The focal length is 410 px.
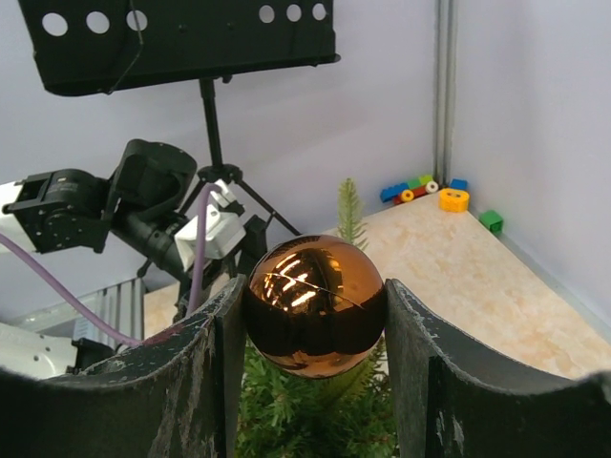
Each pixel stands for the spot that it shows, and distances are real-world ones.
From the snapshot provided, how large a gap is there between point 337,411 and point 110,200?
12.42 inches

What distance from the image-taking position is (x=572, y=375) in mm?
572

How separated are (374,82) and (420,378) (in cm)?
79.3

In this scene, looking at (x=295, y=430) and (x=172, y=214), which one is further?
(x=172, y=214)

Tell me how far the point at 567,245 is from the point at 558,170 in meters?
0.134

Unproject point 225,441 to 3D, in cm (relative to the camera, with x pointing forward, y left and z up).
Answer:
(9.7, 1.9, -5.0)

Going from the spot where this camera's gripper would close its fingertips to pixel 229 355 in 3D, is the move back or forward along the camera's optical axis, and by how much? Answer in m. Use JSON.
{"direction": "back", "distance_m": 0.045}

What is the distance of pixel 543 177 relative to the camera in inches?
26.51

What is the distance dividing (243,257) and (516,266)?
531mm

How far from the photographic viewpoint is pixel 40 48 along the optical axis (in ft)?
1.516

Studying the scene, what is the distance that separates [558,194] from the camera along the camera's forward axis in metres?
0.655

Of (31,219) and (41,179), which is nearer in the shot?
(31,219)

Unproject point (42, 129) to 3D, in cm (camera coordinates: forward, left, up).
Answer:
(67.5, 41.6, 15.8)

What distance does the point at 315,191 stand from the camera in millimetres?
914

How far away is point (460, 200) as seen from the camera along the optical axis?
86.7 centimetres

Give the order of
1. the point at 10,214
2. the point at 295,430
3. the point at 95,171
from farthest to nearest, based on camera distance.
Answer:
the point at 95,171, the point at 10,214, the point at 295,430

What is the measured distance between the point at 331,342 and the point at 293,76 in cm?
69.9

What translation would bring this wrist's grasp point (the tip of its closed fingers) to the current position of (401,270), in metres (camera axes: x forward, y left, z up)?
(0.639, -0.181, -0.059)

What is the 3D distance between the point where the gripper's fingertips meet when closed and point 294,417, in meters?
0.117

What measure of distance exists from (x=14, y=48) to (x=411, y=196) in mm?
760

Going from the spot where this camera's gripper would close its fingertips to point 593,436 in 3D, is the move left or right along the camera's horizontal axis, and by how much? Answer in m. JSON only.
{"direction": "right", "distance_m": 0.021}

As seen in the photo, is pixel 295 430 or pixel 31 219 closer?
pixel 295 430

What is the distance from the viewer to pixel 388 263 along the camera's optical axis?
0.809m

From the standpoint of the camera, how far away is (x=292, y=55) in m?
0.613

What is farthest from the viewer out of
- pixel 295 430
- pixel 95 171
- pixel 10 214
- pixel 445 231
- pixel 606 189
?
pixel 445 231

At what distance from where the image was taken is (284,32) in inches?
23.40

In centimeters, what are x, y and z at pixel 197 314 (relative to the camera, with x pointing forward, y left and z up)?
(10.9, 2.8, -2.2)
